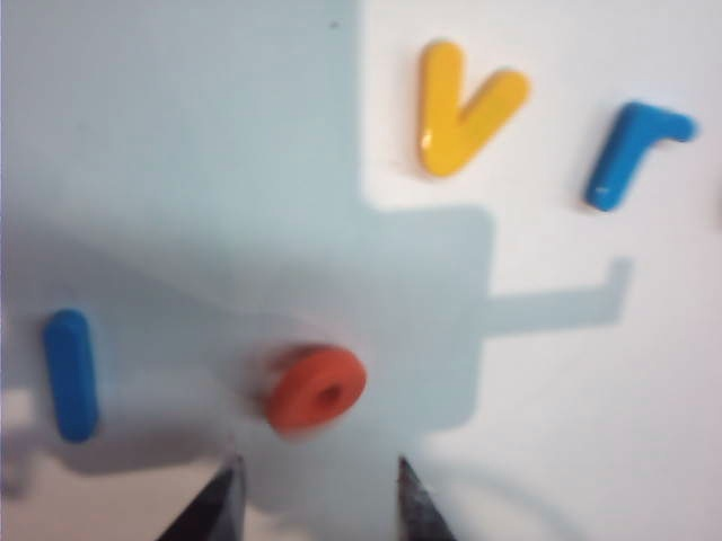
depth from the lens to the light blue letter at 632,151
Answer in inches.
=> 4.4 inches.
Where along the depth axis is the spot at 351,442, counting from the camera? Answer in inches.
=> 5.5 inches.
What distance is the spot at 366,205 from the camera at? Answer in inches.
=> 4.4 inches.
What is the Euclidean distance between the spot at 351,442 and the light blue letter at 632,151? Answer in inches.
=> 3.9 inches.
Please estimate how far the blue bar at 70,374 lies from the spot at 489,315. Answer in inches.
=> 3.9 inches.
